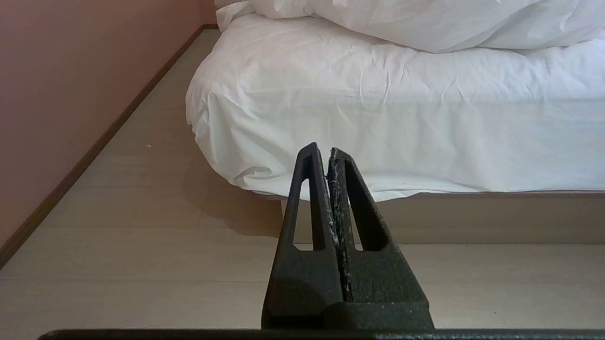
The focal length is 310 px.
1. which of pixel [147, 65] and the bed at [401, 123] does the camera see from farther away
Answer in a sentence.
Pixel [147, 65], it's more distant.
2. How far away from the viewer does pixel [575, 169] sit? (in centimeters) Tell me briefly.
Somewhere near 63.8 centimetres.
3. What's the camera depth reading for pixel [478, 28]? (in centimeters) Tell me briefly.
Depth: 55.8 centimetres.
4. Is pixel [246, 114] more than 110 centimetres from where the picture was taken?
No
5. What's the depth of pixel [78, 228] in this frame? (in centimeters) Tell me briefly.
Maybe 103.1 centimetres.
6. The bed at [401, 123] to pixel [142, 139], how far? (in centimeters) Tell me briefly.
~122.4 centimetres
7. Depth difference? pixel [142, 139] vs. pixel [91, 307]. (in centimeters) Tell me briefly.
56.8 centimetres.
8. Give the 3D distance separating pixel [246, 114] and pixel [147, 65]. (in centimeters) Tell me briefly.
Best guess: 141.3 centimetres.
